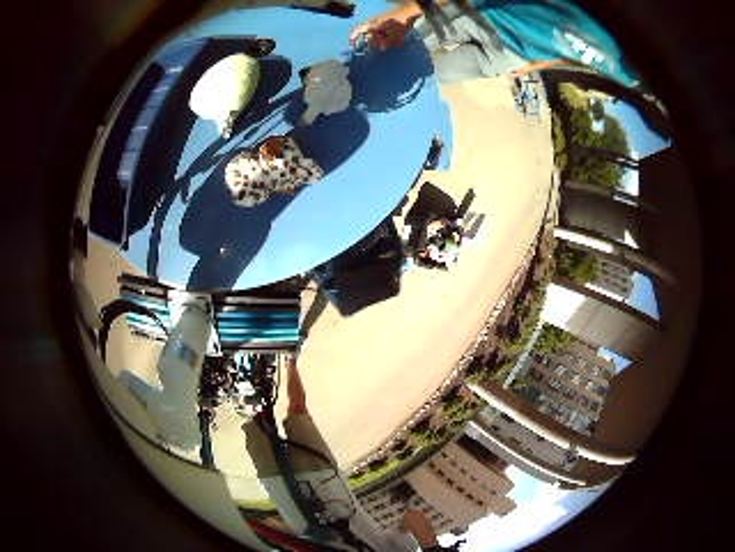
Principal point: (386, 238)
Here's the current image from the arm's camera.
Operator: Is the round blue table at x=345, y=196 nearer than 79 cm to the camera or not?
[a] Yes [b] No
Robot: a
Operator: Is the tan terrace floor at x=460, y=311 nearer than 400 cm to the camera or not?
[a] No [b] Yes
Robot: b
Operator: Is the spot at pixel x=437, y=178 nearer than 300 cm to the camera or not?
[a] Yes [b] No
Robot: a
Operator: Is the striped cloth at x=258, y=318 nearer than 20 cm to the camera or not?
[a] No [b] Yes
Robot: a
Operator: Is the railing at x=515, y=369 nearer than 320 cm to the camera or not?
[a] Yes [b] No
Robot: b
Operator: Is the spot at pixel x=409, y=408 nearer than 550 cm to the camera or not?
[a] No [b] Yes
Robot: b
